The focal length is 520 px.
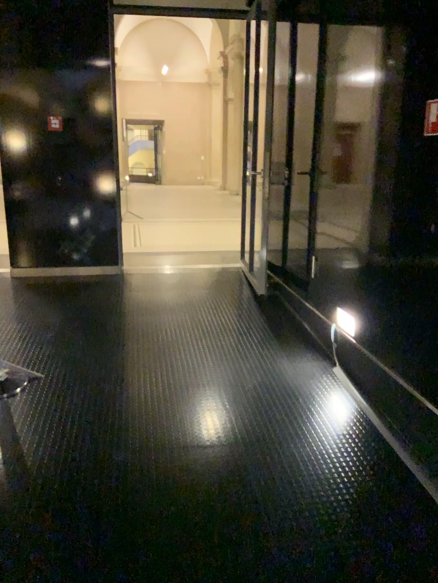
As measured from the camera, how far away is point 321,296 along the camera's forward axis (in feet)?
12.6

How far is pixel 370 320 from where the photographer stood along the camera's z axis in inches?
128

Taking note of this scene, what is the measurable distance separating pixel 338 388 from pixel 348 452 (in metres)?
0.63

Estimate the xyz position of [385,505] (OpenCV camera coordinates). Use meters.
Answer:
(0.69, 0.89, 2.16)

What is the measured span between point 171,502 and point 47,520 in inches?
19.1

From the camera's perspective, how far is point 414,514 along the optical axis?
2.12m

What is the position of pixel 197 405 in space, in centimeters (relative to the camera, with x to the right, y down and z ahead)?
(-12, 63, 288)

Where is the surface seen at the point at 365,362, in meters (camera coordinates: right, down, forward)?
(0.85, 0.41, 3.03)

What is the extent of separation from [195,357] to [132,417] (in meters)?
0.82

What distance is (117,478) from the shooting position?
228 cm

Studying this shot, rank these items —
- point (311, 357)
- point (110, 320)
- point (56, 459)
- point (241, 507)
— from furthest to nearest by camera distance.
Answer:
point (110, 320)
point (311, 357)
point (56, 459)
point (241, 507)

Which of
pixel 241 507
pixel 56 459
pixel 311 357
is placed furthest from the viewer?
pixel 311 357

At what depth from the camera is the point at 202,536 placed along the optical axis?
6.48 feet

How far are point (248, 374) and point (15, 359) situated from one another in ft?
4.91

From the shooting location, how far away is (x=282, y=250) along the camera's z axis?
4336mm

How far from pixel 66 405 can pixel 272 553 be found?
144 cm

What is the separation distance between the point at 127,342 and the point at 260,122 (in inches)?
80.1

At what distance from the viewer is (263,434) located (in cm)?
263

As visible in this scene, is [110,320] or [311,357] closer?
[311,357]

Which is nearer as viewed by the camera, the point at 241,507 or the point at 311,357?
the point at 241,507

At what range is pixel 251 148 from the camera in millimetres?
4222

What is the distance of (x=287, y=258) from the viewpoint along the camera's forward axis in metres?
4.34
